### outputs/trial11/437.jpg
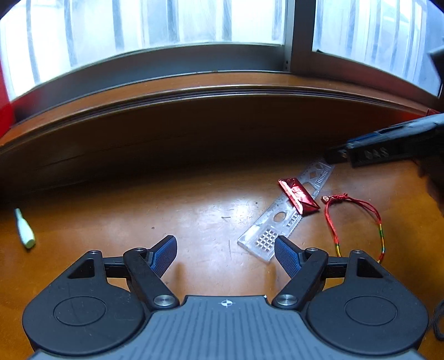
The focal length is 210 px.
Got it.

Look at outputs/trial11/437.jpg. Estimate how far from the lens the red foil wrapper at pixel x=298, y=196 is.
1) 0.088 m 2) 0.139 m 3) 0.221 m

3)

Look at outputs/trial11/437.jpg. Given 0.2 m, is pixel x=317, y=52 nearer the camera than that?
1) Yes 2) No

2)

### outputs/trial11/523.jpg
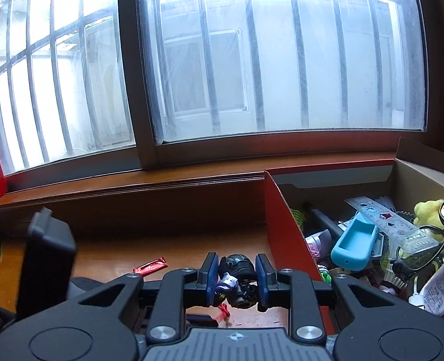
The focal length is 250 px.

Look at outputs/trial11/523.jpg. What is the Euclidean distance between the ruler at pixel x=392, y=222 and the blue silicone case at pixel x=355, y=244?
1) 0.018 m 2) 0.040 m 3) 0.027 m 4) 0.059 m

4)

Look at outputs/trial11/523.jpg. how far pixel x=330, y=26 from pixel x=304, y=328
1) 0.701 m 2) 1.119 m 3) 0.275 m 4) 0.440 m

1)

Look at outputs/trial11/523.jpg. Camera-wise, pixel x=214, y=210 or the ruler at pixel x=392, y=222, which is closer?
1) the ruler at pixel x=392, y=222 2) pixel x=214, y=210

1)

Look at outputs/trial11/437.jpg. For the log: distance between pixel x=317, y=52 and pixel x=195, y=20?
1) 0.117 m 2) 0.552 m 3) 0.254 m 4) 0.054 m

3)

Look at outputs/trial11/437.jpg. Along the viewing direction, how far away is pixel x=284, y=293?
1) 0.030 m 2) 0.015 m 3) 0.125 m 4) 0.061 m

4)

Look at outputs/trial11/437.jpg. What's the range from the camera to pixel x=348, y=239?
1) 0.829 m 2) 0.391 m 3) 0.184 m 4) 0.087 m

3)

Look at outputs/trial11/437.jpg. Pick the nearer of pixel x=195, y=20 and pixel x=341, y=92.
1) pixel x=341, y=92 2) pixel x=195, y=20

1)

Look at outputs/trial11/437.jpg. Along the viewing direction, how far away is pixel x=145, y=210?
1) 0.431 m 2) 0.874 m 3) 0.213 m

3)

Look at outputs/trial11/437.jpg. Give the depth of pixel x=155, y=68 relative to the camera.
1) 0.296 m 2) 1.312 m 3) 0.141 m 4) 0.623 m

1)

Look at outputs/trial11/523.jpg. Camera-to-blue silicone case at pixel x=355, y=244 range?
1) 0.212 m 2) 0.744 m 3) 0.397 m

1)

